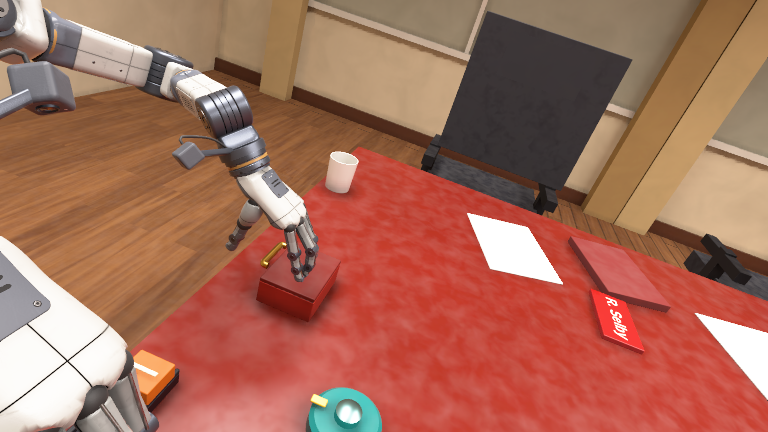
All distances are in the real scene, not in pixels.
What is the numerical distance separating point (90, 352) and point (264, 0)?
14.337ft

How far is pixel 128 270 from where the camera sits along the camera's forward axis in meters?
1.76

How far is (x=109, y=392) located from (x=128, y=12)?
3.67m

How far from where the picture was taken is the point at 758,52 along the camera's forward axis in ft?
9.98

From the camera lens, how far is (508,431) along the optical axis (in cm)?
66.5

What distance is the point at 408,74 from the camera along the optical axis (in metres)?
3.90

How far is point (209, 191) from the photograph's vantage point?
2.42 meters

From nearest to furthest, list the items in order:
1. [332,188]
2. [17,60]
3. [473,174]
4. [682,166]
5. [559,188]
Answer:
[17,60]
[332,188]
[559,188]
[473,174]
[682,166]

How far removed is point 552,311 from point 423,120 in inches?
128.16

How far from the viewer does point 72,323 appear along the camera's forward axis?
203 millimetres

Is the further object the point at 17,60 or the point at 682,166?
the point at 682,166

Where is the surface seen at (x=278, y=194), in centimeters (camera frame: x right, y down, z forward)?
(-14.8, -3.0, 61.0)

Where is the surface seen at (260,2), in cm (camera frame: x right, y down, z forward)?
(-112.9, -195.2, 397.2)

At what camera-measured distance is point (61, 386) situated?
0.614 feet

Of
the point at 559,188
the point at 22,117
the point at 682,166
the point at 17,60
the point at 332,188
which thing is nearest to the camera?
the point at 17,60

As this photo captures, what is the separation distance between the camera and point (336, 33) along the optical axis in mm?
3914

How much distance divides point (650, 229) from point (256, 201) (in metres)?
4.15

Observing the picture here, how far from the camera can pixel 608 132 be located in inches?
144.81

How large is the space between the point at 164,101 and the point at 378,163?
2.60 meters

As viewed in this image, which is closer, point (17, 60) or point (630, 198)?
point (17, 60)

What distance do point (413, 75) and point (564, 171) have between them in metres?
2.50

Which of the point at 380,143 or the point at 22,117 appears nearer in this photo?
the point at 22,117

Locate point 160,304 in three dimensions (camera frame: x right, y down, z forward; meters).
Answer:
(-0.853, 0.338, 1.659)
